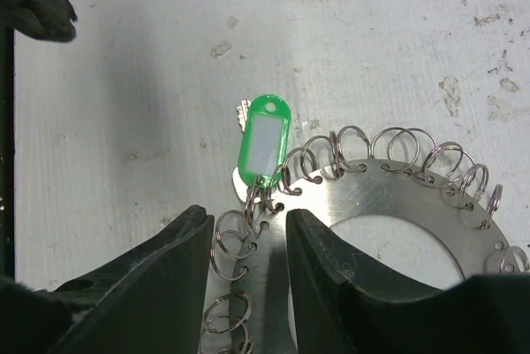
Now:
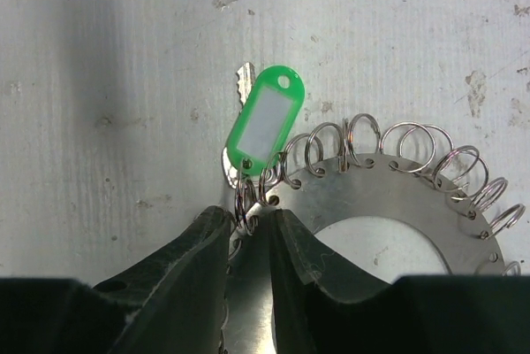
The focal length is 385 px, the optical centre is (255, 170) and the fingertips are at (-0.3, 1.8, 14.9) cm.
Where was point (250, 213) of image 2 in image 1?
[259, 219]
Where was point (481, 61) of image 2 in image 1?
[451, 68]
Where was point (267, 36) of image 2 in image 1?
[257, 74]
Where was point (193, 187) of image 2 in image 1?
[206, 203]
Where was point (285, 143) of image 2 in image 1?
[283, 158]
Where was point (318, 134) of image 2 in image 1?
[309, 147]
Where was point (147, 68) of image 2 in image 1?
[162, 111]
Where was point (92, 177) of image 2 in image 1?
[124, 202]
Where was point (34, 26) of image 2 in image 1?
[75, 91]
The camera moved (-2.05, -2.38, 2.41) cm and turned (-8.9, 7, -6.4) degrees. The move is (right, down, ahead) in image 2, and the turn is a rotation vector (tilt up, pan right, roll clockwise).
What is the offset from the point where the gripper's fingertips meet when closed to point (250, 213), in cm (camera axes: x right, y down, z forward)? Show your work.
Same point in image 1: (259, 219)
Lens distortion: small
Corrected for the turn = (259, 219) rotated by (8.9, -7, 6.4) degrees = (210, 157)
Parallax in y = 157 − 213 = -56 px
Pixels from centre = 157 − 170 = -13 px
Depth = (focal length × move down − pixels from centre × move ahead) / parallax = (385 × (-2.38) − (-13) × 2.41) / (-56) = (-916.3 − (-31.33)) / (-56) = -884.97 / (-56) = 15.8 cm
Right of the camera = (x − centre x) × depth / focal length = (250 − 255) × 15.8 / 385 = -0.2 cm
Down from the camera = (y − centre y) × depth / focal length = (213 − 170) × 15.8 / 385 = 1.8 cm
From the fingertips = (right, down, depth) − fingertips = (-0.2, 1.8, 15.8) − (-0.3, 1.8, 14.9) = (0.1, 0.0, 0.9) cm
Between the fingers? maybe
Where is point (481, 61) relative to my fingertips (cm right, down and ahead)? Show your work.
Same point in image 1: (451, 68)
Lens distortion: small
Corrected for the turn = (451, 68) rotated by (8.9, -7, 6.4) degrees = (416, 29)
Parallax in x = 416 − 481 = -65 px
Pixels from centre = 416 − 255 = 161 px
Depth = (focal length × move right − pixels from centre × move ahead) / parallax = (385 × (-2.05) − 161 × 2.41) / (-65) = (-789.25 − 388.01) / (-65) = -1177.26 / (-65) = 18.1 cm
Right of the camera ≈ 10.8 cm
Down from the camera ≈ -5.2 cm
From the fingertips = (right, down, depth) − fingertips = (10.8, -5.2, 18.1) − (-0.3, 1.8, 14.9) = (11.1, -7.0, 3.2) cm
Between the fingers? no
